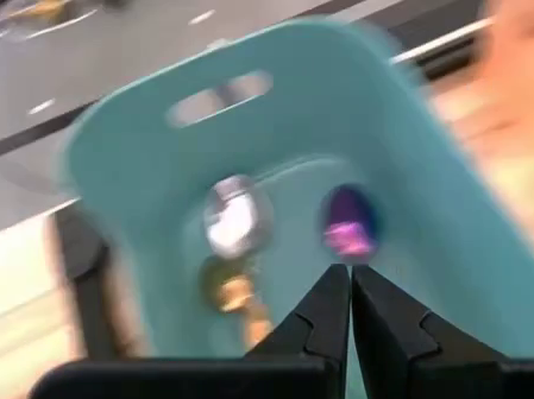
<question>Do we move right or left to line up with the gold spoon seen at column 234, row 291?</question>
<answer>Left.</answer>
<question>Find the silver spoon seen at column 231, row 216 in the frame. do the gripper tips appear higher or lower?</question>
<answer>Lower.</answer>
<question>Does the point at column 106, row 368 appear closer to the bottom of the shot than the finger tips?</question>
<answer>Yes.</answer>
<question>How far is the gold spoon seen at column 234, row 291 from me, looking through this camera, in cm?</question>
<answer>Around 27.5 cm.</answer>
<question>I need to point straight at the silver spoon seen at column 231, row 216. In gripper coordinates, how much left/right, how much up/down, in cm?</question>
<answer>Left by 7.2 cm; down by 4.1 cm.</answer>
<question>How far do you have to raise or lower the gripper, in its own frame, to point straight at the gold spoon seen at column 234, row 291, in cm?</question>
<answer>Down by 8.8 cm.</answer>
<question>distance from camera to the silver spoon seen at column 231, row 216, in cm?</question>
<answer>Around 28.4 cm.</answer>
